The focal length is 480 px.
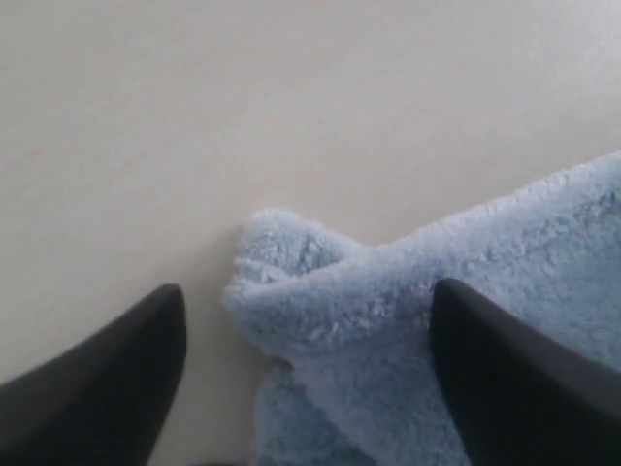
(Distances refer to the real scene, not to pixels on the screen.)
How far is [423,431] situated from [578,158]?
109mm

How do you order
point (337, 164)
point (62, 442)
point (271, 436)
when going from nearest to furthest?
point (62, 442), point (271, 436), point (337, 164)

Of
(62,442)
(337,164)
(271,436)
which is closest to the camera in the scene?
(62,442)

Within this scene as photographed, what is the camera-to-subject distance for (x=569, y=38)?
0.579 ft

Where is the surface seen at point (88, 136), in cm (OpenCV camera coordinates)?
(-6.6, -2.3, 14.6)

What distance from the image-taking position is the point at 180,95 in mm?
152

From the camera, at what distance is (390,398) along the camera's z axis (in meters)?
0.127

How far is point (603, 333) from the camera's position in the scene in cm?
13.9

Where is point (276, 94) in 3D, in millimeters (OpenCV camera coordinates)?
(-11, -38, 157)

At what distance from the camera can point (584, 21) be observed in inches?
7.03

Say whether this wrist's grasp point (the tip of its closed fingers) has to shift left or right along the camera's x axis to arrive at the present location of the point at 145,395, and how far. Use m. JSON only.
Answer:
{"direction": "left", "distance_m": 0.033}

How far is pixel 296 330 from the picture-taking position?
0.409 ft

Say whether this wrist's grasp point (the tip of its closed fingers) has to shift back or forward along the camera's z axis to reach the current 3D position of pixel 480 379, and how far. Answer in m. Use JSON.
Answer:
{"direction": "back", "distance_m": 0.025}

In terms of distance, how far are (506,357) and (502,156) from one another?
98 millimetres

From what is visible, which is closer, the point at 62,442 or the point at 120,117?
the point at 62,442

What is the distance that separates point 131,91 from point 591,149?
158 mm

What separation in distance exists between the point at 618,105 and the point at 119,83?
6.83 inches

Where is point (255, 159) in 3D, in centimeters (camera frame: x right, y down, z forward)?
(-1.7, -1.7, 15.3)

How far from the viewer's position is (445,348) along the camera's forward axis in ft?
0.366

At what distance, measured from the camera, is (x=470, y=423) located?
0.100 metres

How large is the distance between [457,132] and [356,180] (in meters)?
0.040

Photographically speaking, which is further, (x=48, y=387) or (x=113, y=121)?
(x=113, y=121)

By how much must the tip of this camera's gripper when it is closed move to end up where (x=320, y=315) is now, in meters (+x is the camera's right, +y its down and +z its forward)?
(0.002, -0.005, 0.005)

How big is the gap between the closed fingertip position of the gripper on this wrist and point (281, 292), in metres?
0.014

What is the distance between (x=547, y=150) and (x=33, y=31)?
0.173m

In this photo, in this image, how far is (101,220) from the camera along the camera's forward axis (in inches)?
5.63

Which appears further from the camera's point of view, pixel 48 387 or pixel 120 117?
pixel 120 117
